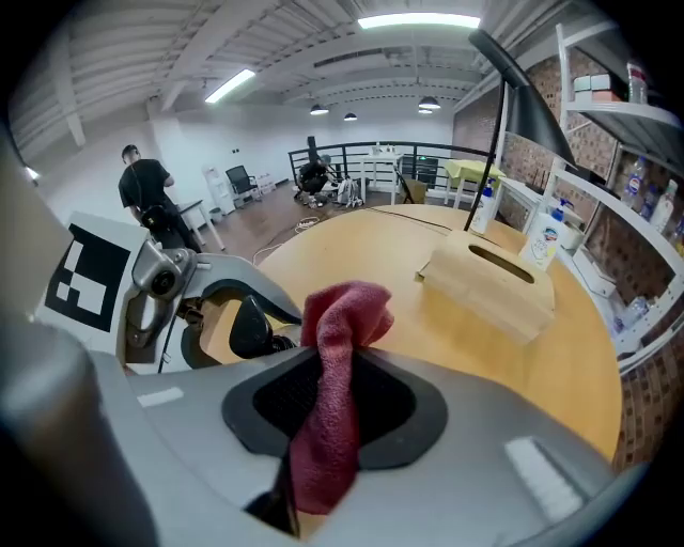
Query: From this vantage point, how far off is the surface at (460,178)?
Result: 1460 millimetres
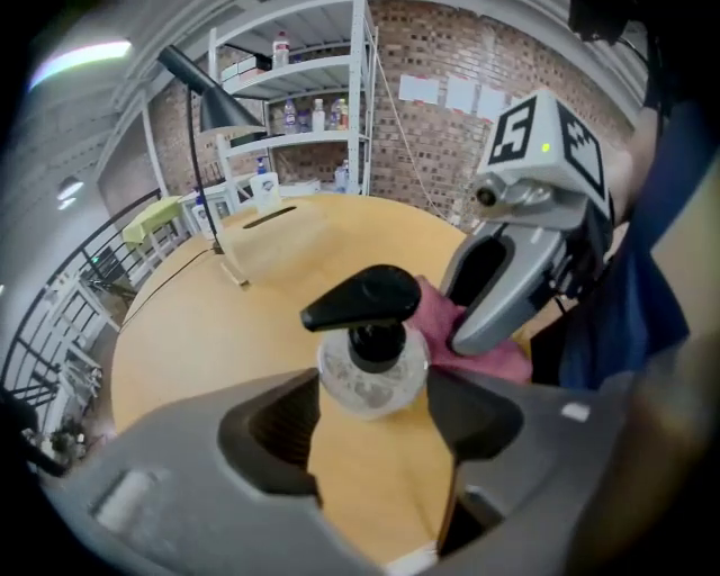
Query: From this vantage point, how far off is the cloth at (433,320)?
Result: 105 millimetres
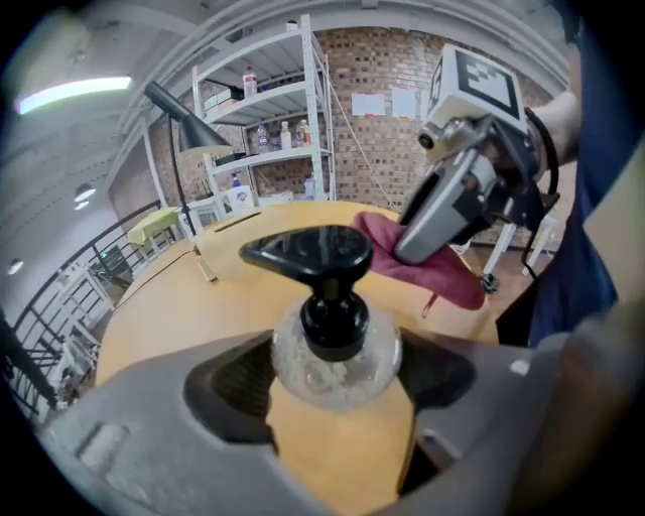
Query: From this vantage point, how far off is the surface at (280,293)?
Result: 243 millimetres
